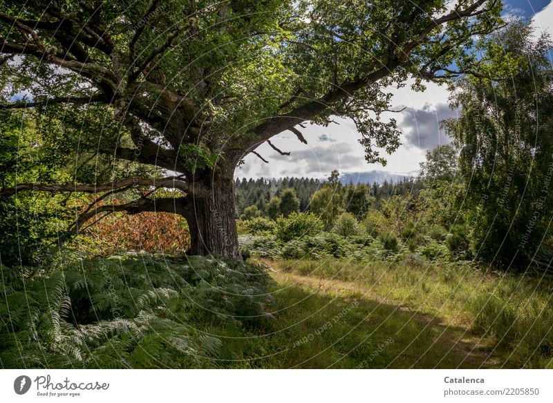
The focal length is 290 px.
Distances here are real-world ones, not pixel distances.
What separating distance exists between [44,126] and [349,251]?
37.2 ft

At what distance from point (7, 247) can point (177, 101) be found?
3.91 metres

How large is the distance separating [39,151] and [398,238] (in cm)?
1329

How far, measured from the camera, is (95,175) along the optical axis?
6.91m

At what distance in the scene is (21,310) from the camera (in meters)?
2.94

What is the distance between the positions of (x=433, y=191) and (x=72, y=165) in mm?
8982

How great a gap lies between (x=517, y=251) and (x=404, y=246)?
6.05m

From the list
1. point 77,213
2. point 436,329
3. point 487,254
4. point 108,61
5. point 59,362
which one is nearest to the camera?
point 59,362

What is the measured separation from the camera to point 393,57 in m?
7.09

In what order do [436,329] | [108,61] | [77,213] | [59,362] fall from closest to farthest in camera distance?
[59,362]
[436,329]
[108,61]
[77,213]

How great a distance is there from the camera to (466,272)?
8.04m

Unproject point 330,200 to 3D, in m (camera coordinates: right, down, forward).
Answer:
(2.43, -0.03, 13.05)

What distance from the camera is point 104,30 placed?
5594 millimetres

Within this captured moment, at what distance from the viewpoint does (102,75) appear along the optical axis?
16.0 feet

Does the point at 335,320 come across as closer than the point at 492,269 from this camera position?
Yes

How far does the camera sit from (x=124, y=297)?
12.6ft

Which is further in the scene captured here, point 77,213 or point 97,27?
point 77,213

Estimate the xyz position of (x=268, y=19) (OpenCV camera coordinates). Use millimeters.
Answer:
(-158, -3623, 5805)

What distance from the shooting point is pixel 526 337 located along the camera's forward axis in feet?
12.5

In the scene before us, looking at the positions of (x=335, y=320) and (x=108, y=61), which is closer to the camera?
(x=335, y=320)

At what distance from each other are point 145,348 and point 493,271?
8.98 meters

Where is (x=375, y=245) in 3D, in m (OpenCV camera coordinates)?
(4.71, 2.08, 13.92)

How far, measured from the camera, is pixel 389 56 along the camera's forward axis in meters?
7.07
